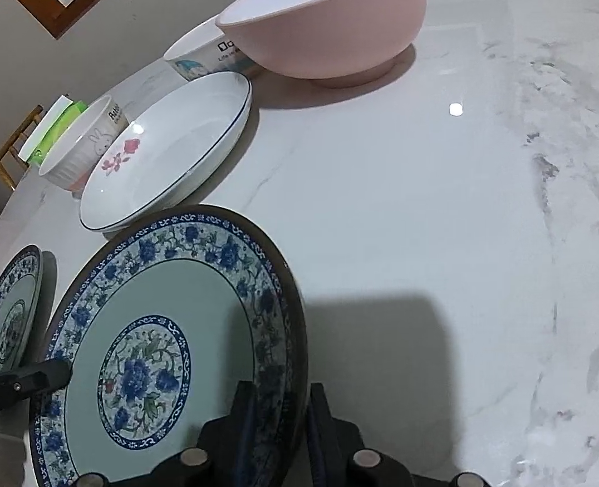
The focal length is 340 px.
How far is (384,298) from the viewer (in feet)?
0.446

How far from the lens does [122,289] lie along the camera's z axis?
0.622 ft

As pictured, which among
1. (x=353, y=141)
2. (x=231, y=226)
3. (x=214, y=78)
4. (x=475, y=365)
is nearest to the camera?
(x=475, y=365)

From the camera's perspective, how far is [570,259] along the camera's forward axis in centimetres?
11.2

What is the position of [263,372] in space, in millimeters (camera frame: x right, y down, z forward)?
(-14, 49, 124)

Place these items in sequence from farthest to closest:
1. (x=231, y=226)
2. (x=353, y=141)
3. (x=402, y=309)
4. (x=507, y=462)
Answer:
(x=353, y=141)
(x=231, y=226)
(x=402, y=309)
(x=507, y=462)

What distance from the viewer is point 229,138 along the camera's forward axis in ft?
0.691

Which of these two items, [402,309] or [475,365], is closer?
[475,365]

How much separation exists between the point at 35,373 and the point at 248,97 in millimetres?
226

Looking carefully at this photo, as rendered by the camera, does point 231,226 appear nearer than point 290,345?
No

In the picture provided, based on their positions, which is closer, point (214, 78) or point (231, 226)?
point (231, 226)

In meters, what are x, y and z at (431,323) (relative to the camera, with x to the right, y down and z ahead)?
(0.051, 0.029, 0.122)

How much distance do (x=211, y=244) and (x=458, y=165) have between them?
0.132 metres

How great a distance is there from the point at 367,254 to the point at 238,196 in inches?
3.74

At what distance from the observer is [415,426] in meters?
0.103

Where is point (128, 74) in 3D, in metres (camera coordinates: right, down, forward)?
(-0.657, -0.712, 1.135)

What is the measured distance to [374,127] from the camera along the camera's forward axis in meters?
0.199

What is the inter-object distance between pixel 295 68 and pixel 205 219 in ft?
0.384

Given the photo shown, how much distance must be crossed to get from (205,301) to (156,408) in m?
0.059

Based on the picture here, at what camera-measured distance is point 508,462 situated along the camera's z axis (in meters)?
0.082

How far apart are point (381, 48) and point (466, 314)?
0.159 metres

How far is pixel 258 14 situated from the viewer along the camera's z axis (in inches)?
9.33

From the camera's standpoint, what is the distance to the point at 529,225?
12.8 centimetres
